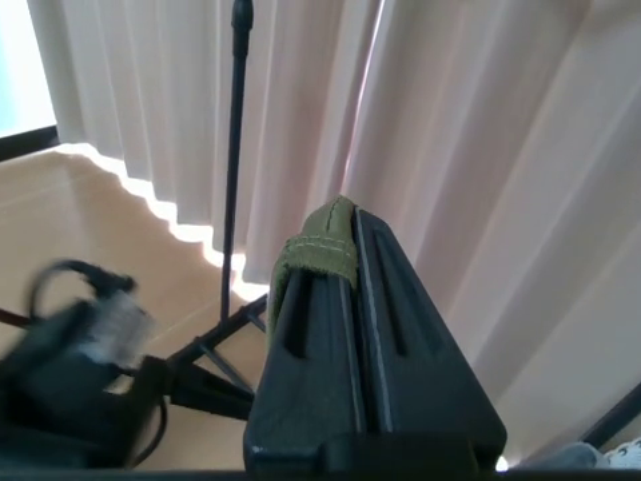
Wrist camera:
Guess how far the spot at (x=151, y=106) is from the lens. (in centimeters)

127.8 centimeters

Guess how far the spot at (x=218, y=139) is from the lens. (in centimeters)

115.1 centimeters

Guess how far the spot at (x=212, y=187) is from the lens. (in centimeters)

134.2 centimeters

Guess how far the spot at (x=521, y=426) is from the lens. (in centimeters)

93.6 centimeters

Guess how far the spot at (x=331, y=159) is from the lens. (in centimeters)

92.4 centimeters

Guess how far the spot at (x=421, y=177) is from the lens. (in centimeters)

80.9 centimeters

